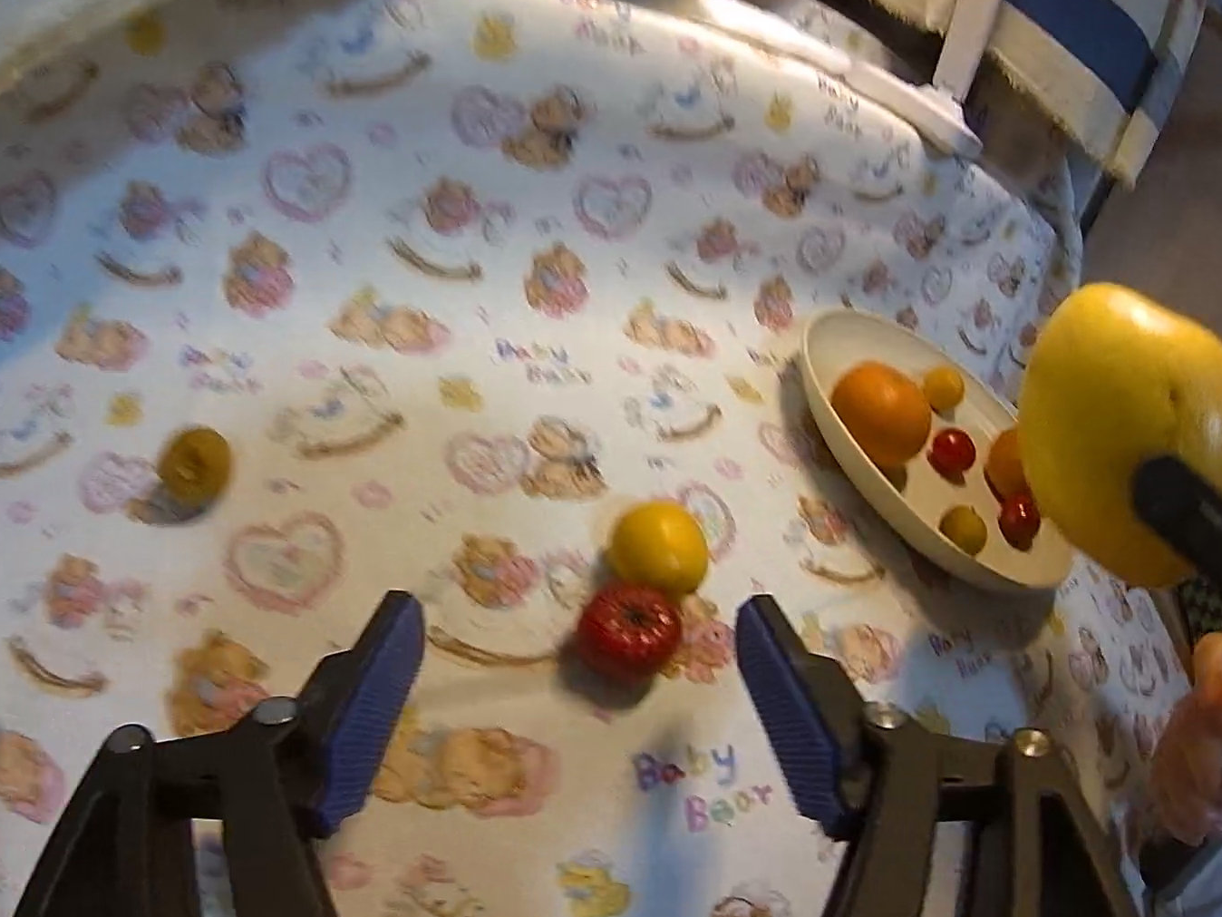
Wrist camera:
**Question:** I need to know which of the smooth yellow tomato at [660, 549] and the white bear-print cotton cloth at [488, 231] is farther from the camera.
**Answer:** the white bear-print cotton cloth

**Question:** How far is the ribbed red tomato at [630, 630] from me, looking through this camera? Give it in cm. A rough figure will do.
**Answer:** approx. 13 centimeters

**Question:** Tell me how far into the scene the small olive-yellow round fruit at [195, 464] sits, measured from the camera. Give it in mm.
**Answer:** approx. 131 millimeters

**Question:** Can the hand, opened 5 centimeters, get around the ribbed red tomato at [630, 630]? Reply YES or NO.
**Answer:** YES

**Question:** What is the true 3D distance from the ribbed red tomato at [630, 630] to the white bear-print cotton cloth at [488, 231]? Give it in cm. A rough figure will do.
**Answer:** approx. 17 centimeters

